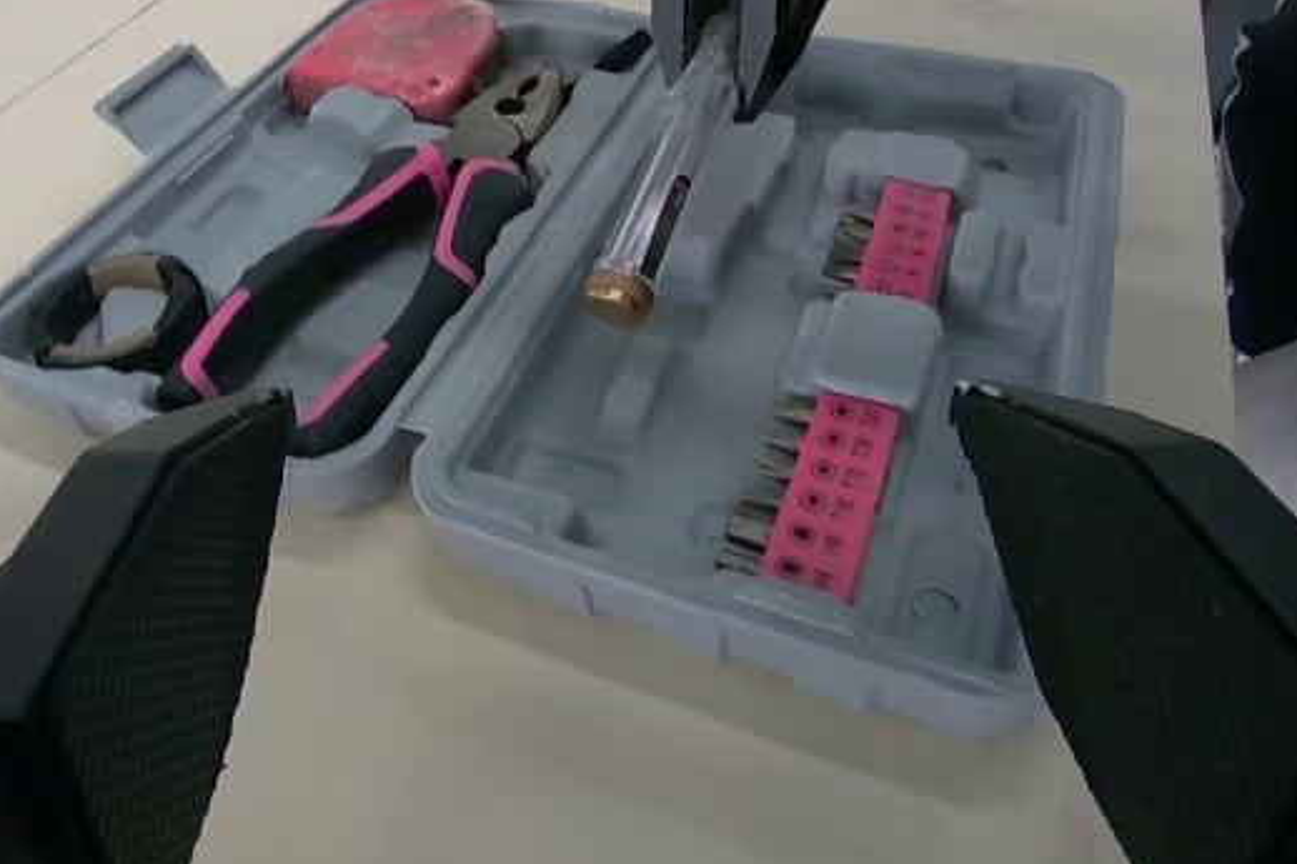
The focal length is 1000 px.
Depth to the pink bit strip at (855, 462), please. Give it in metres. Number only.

0.183

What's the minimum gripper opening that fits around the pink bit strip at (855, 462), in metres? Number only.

0.016

